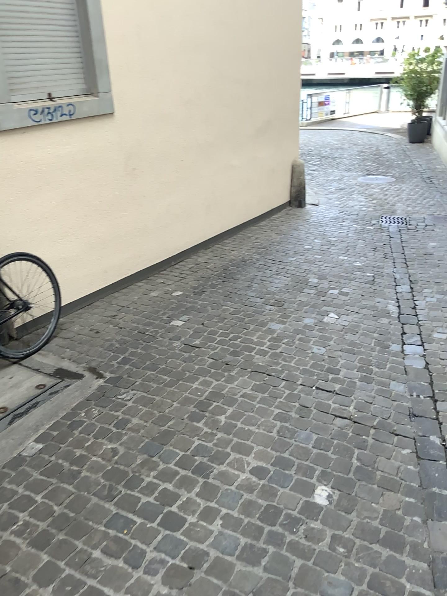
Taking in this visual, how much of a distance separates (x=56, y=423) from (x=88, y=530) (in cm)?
78

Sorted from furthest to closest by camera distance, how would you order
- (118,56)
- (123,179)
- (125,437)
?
(123,179)
(118,56)
(125,437)

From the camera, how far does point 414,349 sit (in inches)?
132

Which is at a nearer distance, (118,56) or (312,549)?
(312,549)

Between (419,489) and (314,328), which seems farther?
(314,328)

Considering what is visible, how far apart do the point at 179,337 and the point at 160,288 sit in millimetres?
977

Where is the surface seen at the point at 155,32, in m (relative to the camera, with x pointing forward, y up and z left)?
(4.20, 2.19, 0.56)

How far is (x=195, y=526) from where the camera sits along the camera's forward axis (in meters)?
1.93

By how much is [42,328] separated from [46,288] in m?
0.29

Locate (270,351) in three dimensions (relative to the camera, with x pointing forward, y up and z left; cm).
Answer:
(327, -40, -31)

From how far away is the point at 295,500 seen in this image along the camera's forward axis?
2.05 metres

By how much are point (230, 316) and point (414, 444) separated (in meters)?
1.74

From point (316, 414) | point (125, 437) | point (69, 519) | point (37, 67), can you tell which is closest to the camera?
point (69, 519)

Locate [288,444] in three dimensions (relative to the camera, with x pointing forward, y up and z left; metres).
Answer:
(2.38, -0.74, -0.32)

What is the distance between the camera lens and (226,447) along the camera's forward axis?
237cm

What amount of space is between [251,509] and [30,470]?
3.33ft

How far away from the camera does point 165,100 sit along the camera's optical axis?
4.48 m

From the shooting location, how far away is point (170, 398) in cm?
277

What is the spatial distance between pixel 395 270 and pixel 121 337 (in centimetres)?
279

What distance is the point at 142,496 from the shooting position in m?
2.08

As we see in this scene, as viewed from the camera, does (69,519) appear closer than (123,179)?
Yes

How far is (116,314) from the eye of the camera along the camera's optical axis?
3.83 m

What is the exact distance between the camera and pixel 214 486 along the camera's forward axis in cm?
213
